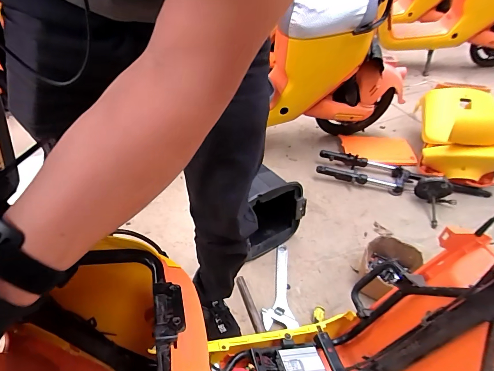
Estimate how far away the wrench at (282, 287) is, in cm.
99.0
